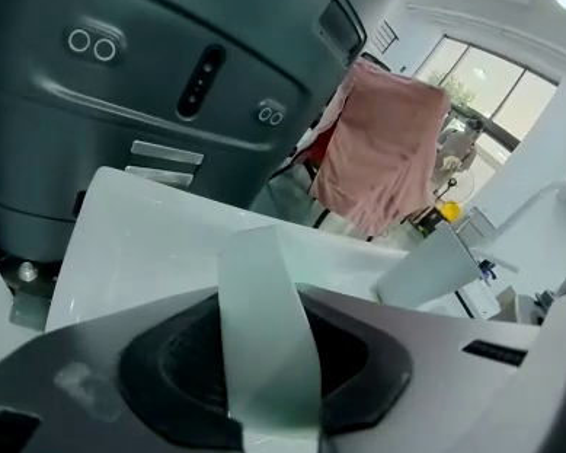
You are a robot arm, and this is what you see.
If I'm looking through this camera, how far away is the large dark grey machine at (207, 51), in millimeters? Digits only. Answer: 165
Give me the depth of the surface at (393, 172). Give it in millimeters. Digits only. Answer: 771
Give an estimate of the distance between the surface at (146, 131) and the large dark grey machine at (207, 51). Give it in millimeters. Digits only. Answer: 113
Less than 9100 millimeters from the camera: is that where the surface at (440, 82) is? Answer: yes
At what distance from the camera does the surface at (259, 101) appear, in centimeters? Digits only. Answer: 25.2
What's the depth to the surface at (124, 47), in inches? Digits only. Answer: 4.8
